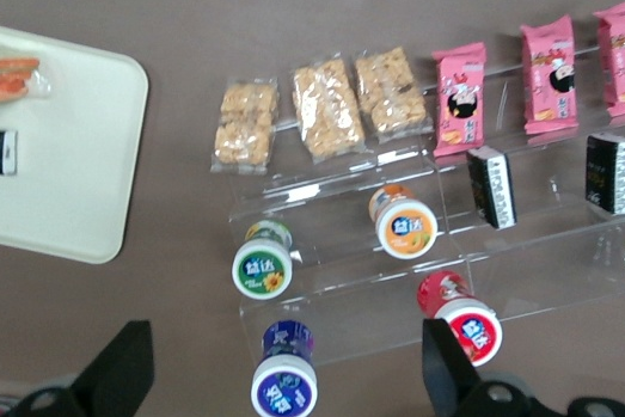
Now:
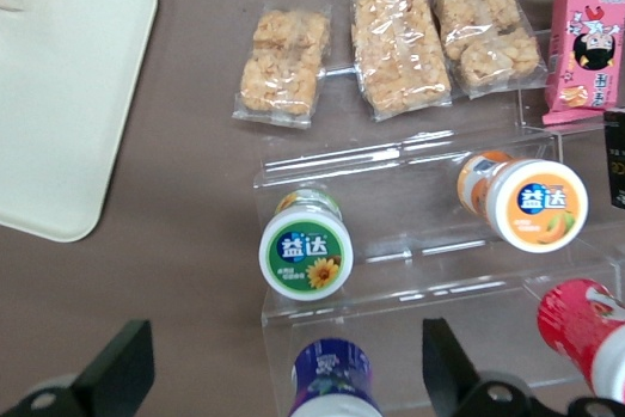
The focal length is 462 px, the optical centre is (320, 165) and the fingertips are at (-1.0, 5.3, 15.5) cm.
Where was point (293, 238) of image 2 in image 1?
[252, 262]
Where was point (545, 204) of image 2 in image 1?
[409, 229]
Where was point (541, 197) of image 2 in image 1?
[407, 225]
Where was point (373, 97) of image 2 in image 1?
[310, 146]
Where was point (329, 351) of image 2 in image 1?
[282, 329]
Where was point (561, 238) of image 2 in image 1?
[422, 248]
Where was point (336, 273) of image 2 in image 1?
[281, 281]
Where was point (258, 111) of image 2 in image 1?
[229, 164]
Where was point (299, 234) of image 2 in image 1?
[256, 259]
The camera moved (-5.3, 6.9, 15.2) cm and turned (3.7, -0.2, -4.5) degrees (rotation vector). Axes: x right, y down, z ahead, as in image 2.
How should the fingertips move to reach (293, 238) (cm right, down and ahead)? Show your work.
Same point in image 1: (252, 262)
Lens distortion: small
Without the rotation = (252, 262) rotated by (-3.7, 0.2, 4.5) degrees = (244, 288)
Disparity in y = 288 - 238 = 50 px
Pixels from centre = 288 - 165 = 123 px
Depth = (focal length · move down - pixels from centre · move ahead) / disparity = (462 · 6.9 - 123 · 15.2) / 50 = (3187.8 - 1869.6) / 50 = 1318.2 / 50 = 26.4 cm
Right of the camera = (x - centre x) · depth / focal length = (293 - 320) · 26.4 / 462 = -1.5 cm
Down from the camera = (y - centre y) · depth / focal length = (238 - 165) · 26.4 / 462 = 4.2 cm
From the fingertips = (right, down, depth) - fingertips = (-1.5, 4.2, 26.4) - (-1.0, 5.3, 15.5) = (-0.5, -1.1, 10.9) cm
Would the fingertips close on that exact spot? no
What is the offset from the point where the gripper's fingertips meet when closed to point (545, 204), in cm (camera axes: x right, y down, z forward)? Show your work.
Same point in image 1: (409, 229)
Lens distortion: small
Without the rotation = (409, 229) rotated by (-3.7, 0.2, 4.5) degrees = (405, 267)
Disparity in x = 405 - 545 = -140 px
Pixels from centre = 405 - 320 = 85 px
Depth = (focal length · move right - pixels from centre · move ahead) / disparity = (462 · (-5.3) - 85 · 15.2) / (-140) = (-2448.6 - 1292) / (-140) = -3740.6 / (-140) = 26.7 cm
Right of the camera = (x - centre x) · depth / focal length = (545 - 320) · 26.7 / 462 = 13.0 cm
Down from the camera = (y - centre y) · depth / focal length = (204 - 165) · 26.7 / 462 = 2.3 cm
From the fingertips = (right, down, depth) - fingertips = (13.0, 2.3, 26.7) - (-1.0, 5.3, 15.5) = (14.0, -3.0, 11.2) cm
Would the fingertips close on that exact spot? no
